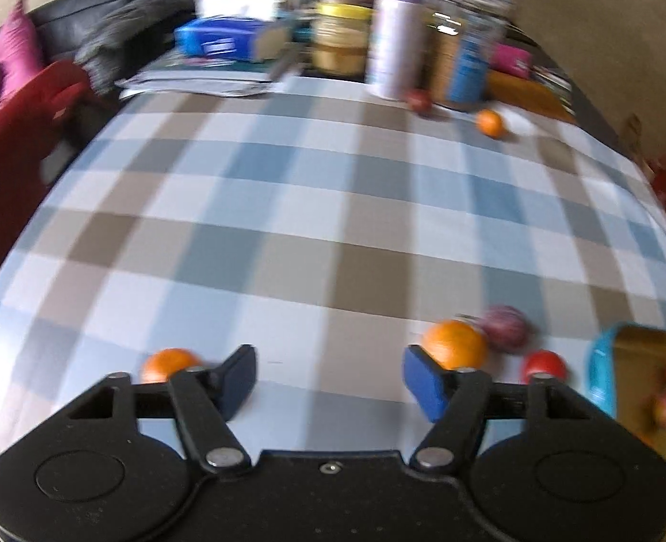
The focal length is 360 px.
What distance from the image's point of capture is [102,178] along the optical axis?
34.2 cm

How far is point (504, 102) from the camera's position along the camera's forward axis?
0.47m

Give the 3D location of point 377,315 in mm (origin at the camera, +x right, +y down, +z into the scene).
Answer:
(33, 33, 267)

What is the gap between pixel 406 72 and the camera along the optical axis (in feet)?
1.41

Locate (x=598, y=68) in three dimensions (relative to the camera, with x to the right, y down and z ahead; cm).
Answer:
(128.4, -97.2, 114.8)

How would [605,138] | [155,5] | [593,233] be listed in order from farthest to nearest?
[155,5] > [605,138] > [593,233]

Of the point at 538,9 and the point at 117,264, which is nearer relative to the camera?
the point at 117,264

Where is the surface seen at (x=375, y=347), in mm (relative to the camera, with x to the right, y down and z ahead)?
(30, 55, 252)

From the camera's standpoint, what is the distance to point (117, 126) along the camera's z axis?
0.41 metres

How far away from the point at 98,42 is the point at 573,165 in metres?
0.89

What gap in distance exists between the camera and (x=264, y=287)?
275 mm

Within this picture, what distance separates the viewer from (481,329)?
251 mm

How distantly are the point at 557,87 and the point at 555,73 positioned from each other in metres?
0.12

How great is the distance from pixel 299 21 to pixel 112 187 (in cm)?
50.1

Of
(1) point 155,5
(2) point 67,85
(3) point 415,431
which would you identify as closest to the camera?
(3) point 415,431

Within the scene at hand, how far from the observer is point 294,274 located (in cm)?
28.4

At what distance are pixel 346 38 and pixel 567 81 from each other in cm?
62.9

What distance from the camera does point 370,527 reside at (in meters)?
0.04

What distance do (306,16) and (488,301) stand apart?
2.155ft

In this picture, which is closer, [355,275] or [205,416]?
[205,416]

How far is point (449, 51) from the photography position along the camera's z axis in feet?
1.30

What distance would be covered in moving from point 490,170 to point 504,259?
13.6cm

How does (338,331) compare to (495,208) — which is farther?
(495,208)
